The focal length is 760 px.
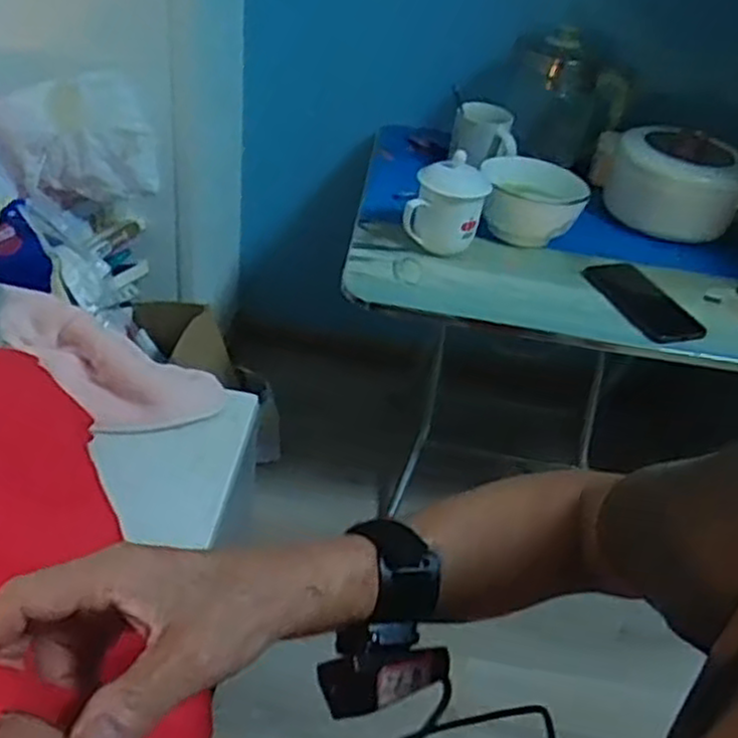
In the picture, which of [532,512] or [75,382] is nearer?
[532,512]

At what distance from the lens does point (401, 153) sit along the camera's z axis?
124.9 cm

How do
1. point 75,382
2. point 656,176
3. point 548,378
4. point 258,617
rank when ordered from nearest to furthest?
point 258,617 < point 75,382 < point 656,176 < point 548,378

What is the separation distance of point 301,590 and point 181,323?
799 millimetres

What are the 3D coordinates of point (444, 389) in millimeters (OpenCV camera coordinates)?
(125, 34, 1247)

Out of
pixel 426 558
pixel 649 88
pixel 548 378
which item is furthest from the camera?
pixel 548 378

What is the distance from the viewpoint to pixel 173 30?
108.5 centimetres

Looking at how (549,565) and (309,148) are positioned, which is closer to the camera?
(549,565)

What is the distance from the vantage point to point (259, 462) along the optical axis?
129.7cm

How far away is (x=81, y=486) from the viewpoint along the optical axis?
63.4cm

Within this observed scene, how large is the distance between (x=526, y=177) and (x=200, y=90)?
567 mm

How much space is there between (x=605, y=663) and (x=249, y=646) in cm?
90.3

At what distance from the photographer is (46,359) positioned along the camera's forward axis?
0.80m

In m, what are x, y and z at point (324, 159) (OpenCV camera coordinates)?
(-0.084, -0.393, 1.419)

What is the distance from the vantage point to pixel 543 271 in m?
1.00

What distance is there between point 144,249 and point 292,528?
506 mm

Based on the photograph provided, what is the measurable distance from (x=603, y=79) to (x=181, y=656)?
43.03 inches

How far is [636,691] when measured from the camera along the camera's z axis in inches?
41.70

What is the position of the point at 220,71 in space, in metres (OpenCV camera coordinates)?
(-0.241, -0.483, 1.232)

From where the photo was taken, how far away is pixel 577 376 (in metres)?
1.34

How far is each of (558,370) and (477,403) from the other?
176 millimetres

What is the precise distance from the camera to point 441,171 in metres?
0.93
